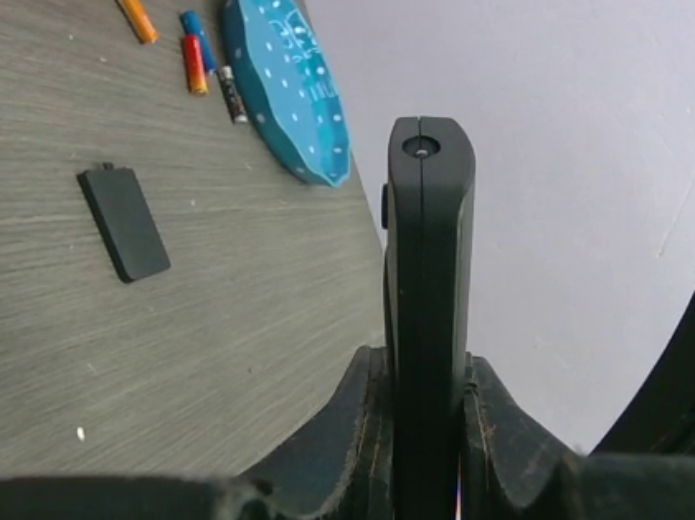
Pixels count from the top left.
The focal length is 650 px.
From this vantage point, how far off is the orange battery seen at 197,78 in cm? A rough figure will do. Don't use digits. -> forty-three centimetres
